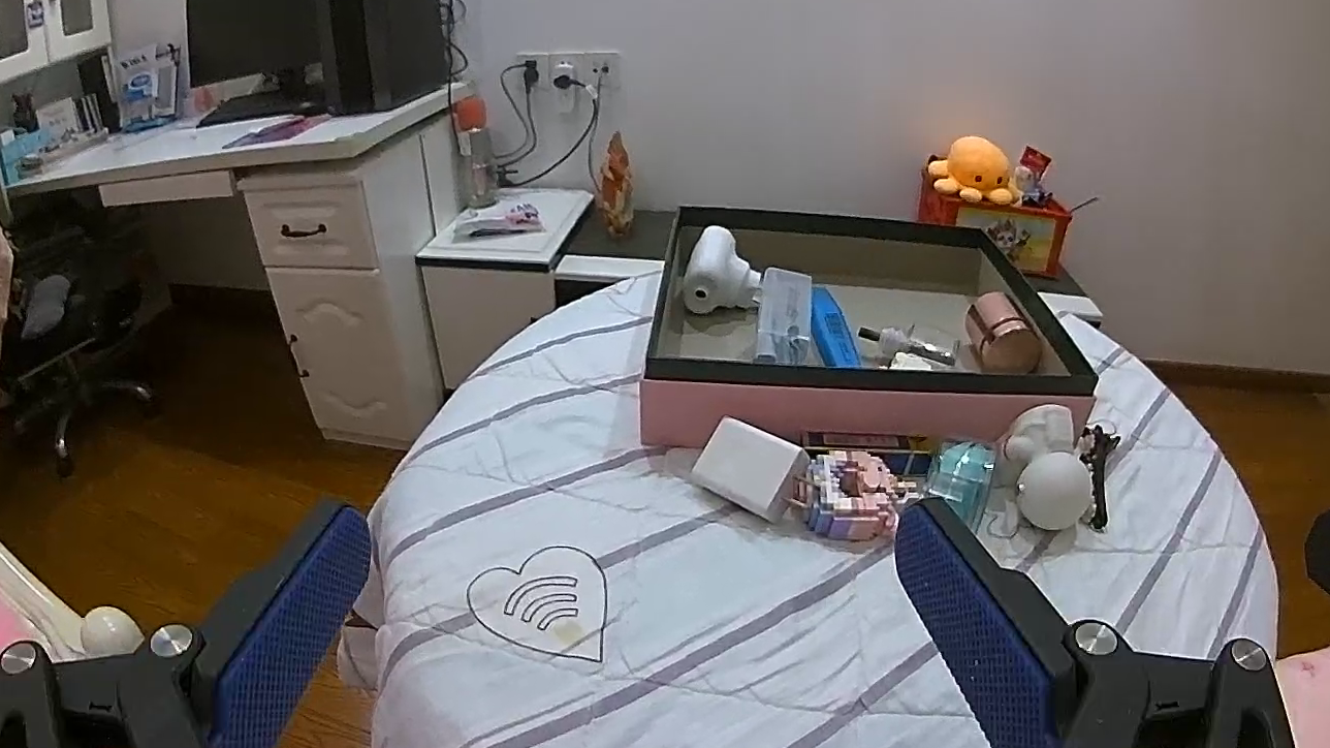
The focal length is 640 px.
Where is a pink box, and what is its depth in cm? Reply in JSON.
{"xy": [886, 271], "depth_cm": 53.3}
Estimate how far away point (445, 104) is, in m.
1.348
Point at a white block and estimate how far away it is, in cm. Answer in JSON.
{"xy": [748, 467], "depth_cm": 31.7}
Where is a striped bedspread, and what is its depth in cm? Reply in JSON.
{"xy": [668, 727], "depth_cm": 21.4}
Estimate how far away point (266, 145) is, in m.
1.067
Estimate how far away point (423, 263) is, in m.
1.296
